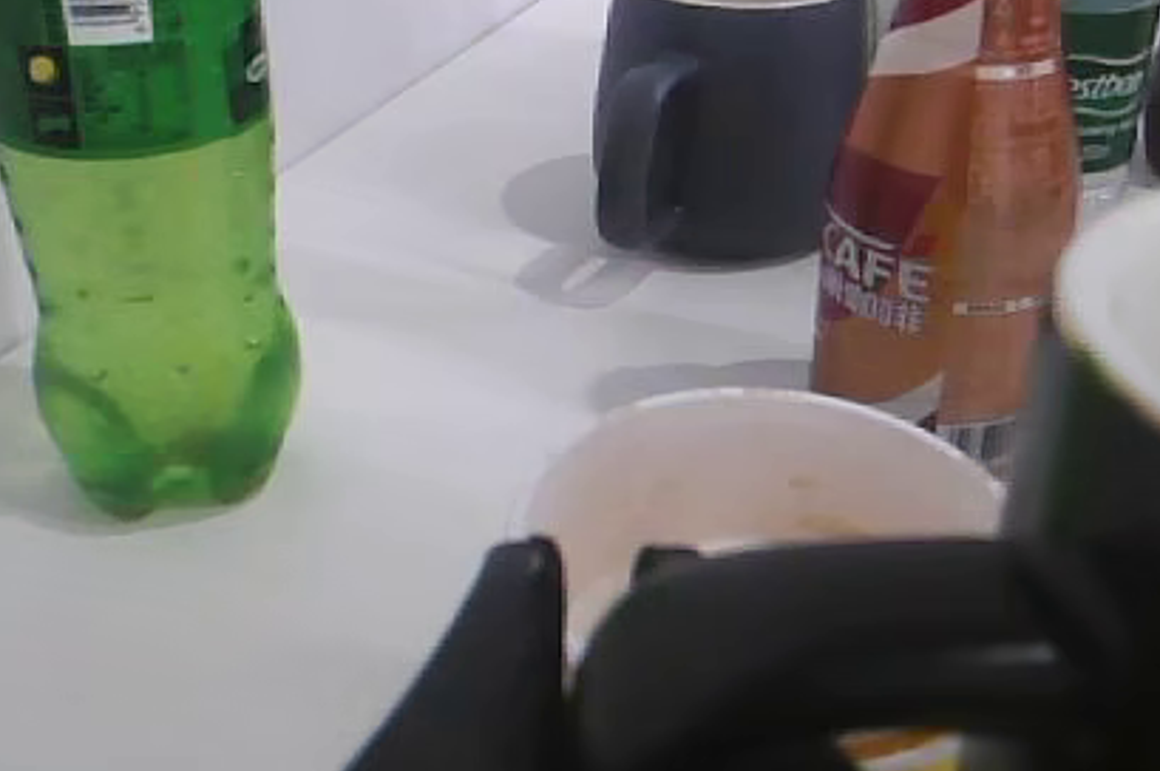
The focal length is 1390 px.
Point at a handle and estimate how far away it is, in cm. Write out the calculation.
Position in the image: (639, 216)
Opposite edges: (631, 249), (653, 63)
Apparent span = sqrt((653 - 631)**2 + (249 - 63)**2) = 187 px
Physical span ~ 5.5 cm
Distance = focal length * physical span / apparent span = 1390 * 5.5 / 187 = 40.9 cm
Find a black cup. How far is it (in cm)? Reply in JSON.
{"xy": [735, 60], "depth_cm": 41.0}
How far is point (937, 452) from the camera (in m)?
0.208
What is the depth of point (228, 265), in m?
0.306
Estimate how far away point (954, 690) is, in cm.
7.9
